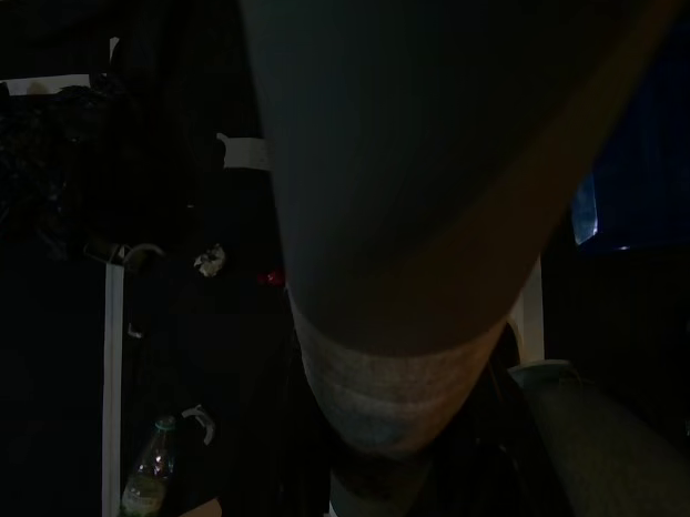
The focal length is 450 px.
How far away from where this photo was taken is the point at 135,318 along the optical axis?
70.0 cm

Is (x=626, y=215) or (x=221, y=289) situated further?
(x=221, y=289)

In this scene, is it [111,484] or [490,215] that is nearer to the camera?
[490,215]

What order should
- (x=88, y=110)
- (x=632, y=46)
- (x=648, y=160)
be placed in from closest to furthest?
1. (x=632, y=46)
2. (x=648, y=160)
3. (x=88, y=110)

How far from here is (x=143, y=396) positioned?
69.6cm

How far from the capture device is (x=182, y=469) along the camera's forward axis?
2.200 ft

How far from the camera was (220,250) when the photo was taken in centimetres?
65.4

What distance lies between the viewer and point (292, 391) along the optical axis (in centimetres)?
6.8

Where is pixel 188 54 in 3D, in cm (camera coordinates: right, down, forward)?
(-23.7, -30.7, 67.9)

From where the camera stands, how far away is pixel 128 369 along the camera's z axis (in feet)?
2.31

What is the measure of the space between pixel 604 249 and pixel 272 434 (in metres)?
0.59

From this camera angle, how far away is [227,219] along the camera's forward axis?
0.66m

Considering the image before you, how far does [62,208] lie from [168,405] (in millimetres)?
322

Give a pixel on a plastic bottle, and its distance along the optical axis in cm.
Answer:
(145, 483), 66.0 cm

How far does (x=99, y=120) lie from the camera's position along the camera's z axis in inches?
24.87

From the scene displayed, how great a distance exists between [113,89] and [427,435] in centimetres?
73.8

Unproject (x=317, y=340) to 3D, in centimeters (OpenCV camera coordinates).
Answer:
(-0.4, 1.1, 6.0)

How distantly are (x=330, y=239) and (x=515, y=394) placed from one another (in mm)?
42
